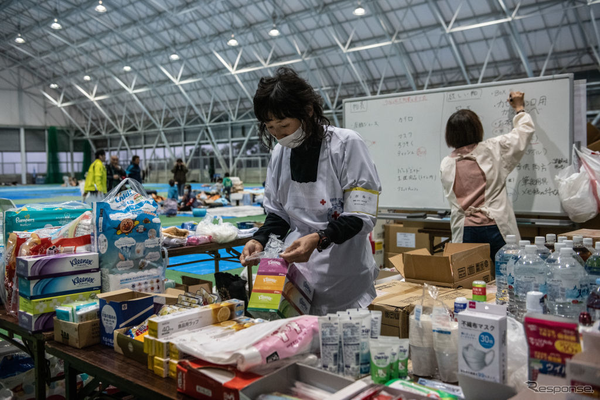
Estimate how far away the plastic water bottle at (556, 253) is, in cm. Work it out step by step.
Edge pixels: (563, 242), (549, 265)
True span ≈ 10.3 cm
Apparent span = √((563 - 549)² + (265 - 242)²) = 27 px
Focal length ≈ 480 px
Distance from the camera = focal length × true span / apparent span = 480 × 10.3 / 27 = 183.1 cm
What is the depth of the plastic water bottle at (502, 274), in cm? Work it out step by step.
Edge pixels: (511, 235), (497, 303)
True span ≈ 32.9 cm
Apparent span = √((511 - 497)² + (303 - 235)²) = 69 px
Distance from the camera = focal length × true span / apparent span = 480 × 32.9 / 69 = 228.9 cm
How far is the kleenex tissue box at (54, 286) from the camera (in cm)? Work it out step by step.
Edge pixels: (18, 288), (101, 282)
True span ≈ 36.6 cm
Apparent span = √((101 - 18)² + (288 - 282)²) = 83 px
Distance from the camera = focal length × true span / apparent span = 480 × 36.6 / 83 = 211.7 cm
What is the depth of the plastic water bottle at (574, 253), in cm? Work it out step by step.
Edge pixels: (567, 240), (582, 266)
True span ≈ 12.3 cm
Apparent span = √((582 - 567)² + (266 - 240)²) = 30 px
Distance from the camera = focal length × true span / apparent span = 480 × 12.3 / 30 = 196.8 cm
